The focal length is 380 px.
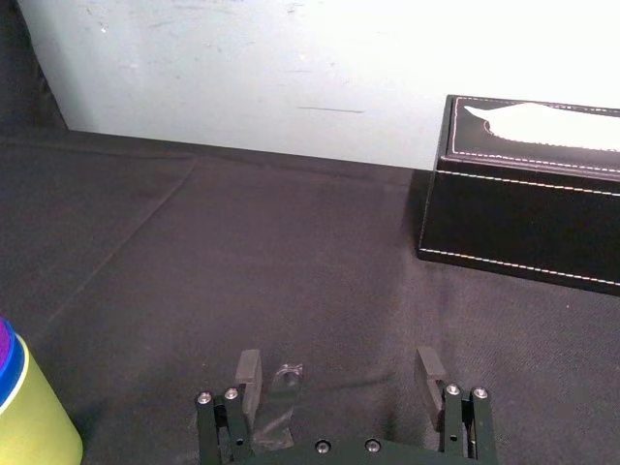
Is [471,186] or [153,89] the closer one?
[471,186]

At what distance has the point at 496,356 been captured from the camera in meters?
0.251

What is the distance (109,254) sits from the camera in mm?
338

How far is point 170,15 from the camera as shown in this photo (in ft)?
2.224

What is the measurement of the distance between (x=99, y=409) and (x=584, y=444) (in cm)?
28.0

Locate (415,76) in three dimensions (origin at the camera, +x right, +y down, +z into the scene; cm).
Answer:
(16.8, -27.0, 62.9)

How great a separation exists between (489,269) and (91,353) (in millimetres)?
305

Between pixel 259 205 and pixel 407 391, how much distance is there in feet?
0.757

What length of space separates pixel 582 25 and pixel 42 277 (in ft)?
2.361

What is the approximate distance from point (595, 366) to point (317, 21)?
23.70 inches

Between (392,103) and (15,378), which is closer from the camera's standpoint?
(15,378)

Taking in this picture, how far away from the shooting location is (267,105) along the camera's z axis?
0.732 meters

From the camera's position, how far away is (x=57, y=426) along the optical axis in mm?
182

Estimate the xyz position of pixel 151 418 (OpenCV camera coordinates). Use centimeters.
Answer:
(-9.6, 10.7, 22.4)

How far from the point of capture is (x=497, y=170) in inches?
10.07

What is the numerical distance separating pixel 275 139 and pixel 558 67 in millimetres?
494

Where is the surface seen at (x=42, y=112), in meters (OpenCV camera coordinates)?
(-0.531, -0.246, 0.738)

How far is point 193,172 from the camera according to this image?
442mm

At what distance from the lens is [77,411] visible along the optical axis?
229 mm

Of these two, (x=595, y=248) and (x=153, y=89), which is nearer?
(x=595, y=248)

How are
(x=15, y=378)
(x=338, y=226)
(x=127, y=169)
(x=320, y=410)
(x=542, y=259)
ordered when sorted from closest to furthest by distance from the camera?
(x=15, y=378)
(x=320, y=410)
(x=542, y=259)
(x=338, y=226)
(x=127, y=169)

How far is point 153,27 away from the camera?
700 mm

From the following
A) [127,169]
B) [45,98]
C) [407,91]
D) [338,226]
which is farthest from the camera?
[45,98]
